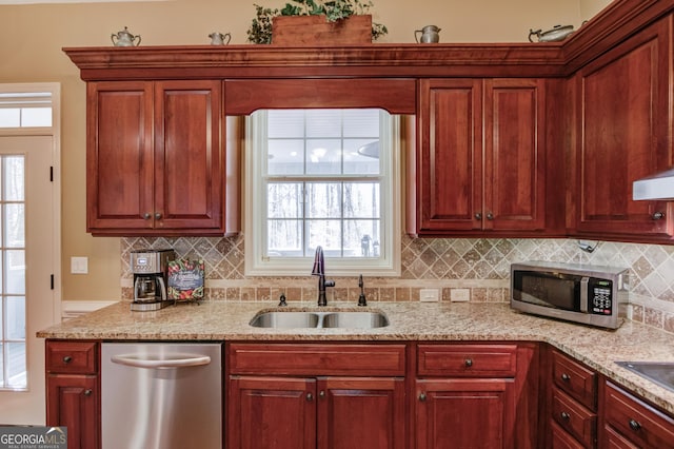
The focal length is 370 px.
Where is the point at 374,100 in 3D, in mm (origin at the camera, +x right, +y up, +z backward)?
(217, 719, -2145)

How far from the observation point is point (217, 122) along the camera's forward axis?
216 centimetres

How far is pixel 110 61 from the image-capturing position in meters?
2.13

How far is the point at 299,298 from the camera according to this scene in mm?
2525

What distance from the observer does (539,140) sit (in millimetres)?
2105

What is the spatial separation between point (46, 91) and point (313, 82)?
74.3 inches

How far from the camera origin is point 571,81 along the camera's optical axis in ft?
6.77

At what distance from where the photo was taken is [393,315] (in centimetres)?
217

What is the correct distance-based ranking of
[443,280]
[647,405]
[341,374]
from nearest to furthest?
[647,405], [341,374], [443,280]

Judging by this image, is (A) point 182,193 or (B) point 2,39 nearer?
(A) point 182,193

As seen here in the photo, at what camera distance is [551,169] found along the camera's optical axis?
2107 mm

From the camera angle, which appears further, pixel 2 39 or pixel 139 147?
pixel 2 39

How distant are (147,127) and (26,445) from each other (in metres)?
1.96

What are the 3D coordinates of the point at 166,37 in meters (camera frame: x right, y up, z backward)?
(-1.18, 1.30, -2.56)

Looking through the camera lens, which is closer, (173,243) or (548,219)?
(548,219)

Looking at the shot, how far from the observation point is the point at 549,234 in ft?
6.97

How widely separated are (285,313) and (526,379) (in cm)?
141

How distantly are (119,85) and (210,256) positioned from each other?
1168mm

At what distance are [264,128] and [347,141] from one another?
584 mm

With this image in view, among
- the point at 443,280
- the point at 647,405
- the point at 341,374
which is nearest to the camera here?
the point at 647,405

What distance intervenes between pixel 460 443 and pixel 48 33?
363 centimetres

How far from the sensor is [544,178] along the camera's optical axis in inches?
83.0

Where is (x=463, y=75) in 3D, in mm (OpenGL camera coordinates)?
(726, 853, -2111)
